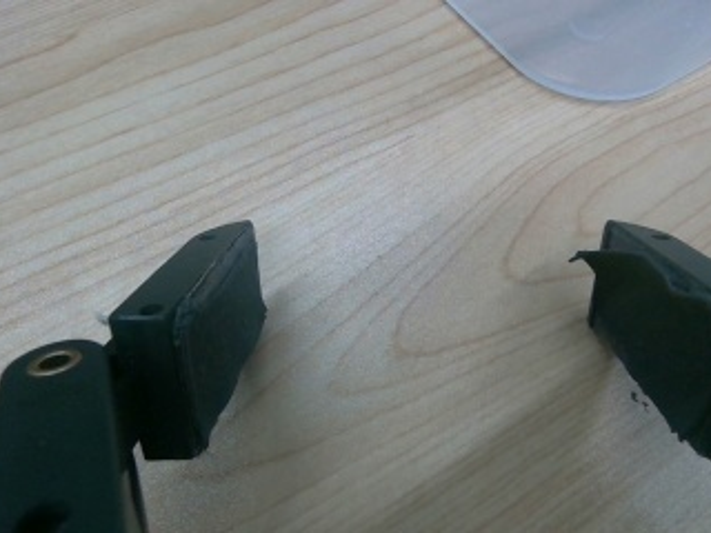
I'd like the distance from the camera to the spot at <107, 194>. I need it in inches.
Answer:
4.9 inches.
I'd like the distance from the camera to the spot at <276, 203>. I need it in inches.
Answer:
4.7 inches.
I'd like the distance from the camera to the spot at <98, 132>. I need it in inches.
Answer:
5.2 inches.
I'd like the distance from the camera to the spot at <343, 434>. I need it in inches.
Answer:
3.8 inches.
